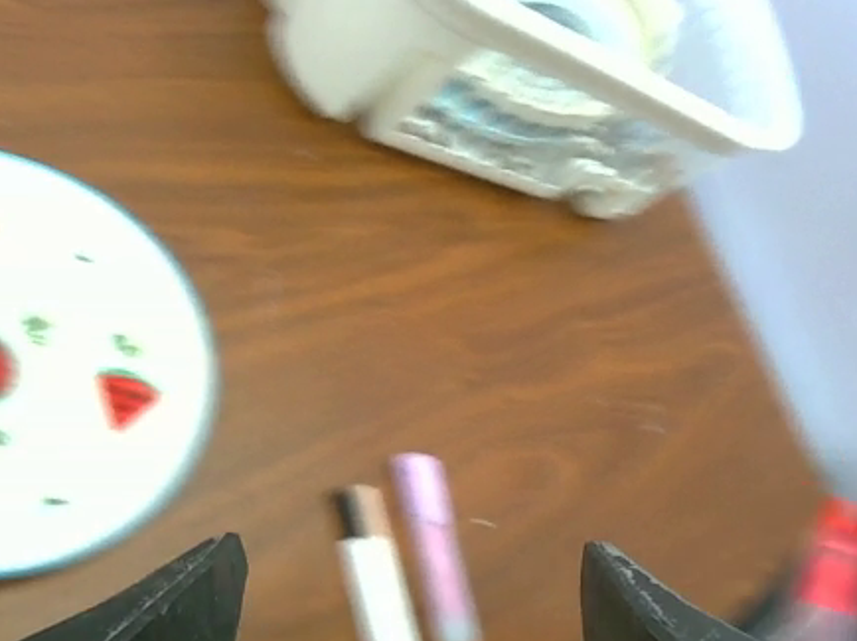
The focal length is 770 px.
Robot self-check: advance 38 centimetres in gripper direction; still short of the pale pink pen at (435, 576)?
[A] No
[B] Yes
[A] No
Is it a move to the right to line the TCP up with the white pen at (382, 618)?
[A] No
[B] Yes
[A] No
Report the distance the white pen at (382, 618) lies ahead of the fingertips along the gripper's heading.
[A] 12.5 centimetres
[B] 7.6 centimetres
[A] 12.5 centimetres
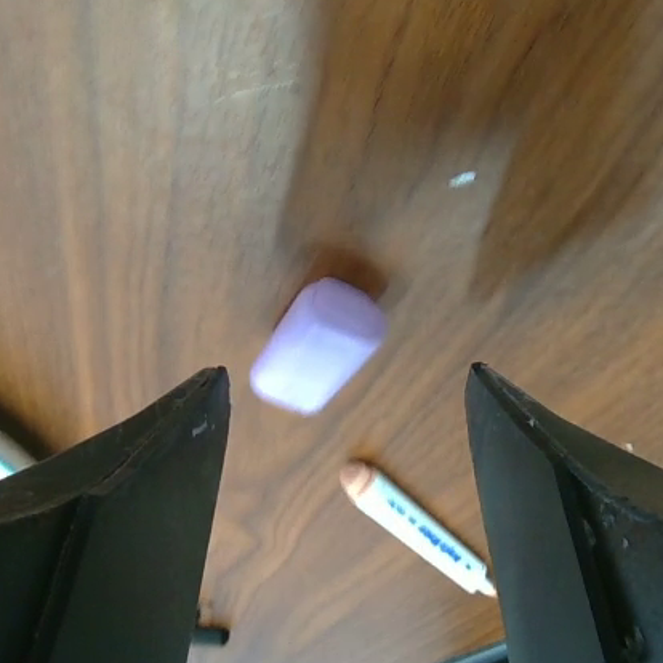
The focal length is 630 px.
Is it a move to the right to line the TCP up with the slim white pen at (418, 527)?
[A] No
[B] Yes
[B] Yes
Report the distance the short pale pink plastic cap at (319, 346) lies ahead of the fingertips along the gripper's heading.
0.7 centimetres
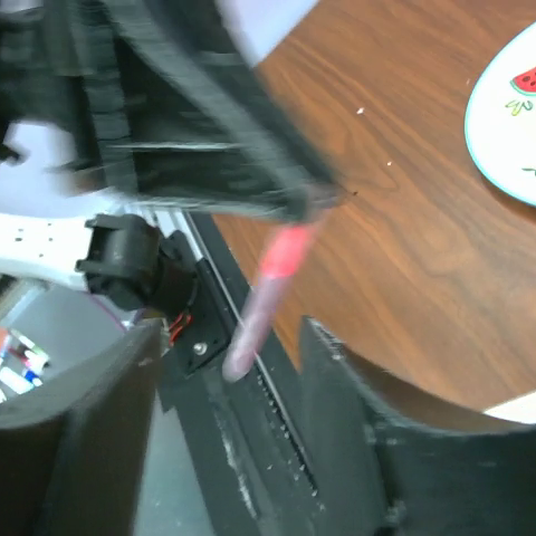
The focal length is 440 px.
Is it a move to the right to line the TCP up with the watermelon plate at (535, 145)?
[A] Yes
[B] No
[A] Yes
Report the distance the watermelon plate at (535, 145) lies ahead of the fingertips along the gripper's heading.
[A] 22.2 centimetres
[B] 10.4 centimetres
[A] 22.2 centimetres
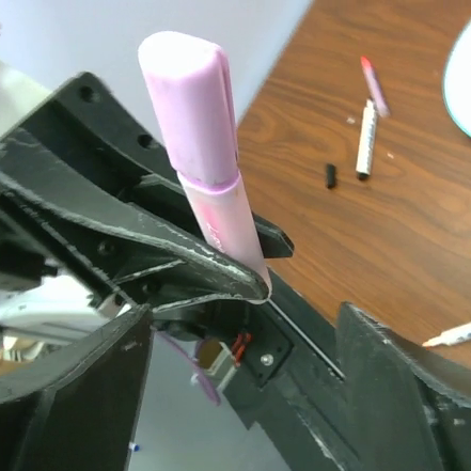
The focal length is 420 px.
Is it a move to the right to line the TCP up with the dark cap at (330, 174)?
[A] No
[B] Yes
[B] Yes
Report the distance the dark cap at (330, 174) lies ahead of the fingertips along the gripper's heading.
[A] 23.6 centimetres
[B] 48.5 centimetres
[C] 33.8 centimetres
[C] 33.8 centimetres
